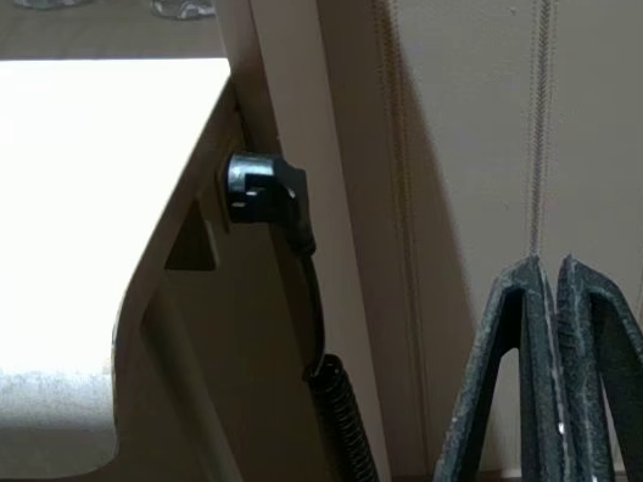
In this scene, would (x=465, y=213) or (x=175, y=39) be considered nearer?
(x=175, y=39)

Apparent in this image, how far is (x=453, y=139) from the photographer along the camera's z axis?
0.650 m

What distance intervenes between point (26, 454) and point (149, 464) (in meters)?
0.678

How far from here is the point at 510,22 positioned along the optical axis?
58.0 centimetres

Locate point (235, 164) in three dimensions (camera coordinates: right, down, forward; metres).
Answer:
(-0.039, -0.036, 0.400)

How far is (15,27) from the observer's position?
48.9cm

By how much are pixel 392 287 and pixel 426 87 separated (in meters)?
0.220

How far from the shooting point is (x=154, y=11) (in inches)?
19.06

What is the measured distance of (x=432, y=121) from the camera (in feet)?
2.105

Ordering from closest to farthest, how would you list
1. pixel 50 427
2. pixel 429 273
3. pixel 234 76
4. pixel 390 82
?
pixel 50 427, pixel 234 76, pixel 390 82, pixel 429 273

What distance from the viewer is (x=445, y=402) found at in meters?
0.894

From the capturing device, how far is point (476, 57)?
600 mm

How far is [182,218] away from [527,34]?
0.347 meters

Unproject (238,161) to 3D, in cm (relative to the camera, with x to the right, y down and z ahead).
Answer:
(-3.8, -3.8, 40.2)

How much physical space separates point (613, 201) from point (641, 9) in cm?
18.0

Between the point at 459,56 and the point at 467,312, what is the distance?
0.284 metres

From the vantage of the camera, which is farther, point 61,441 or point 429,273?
point 429,273

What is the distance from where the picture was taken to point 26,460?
31.5 cm

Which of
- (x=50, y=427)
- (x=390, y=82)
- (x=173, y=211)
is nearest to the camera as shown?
(x=50, y=427)

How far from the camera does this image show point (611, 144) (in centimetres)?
63.8

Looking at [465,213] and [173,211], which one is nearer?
[173,211]

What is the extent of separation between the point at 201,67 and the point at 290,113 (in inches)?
2.33

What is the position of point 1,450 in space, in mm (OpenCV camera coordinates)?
(-115, 78, 313)
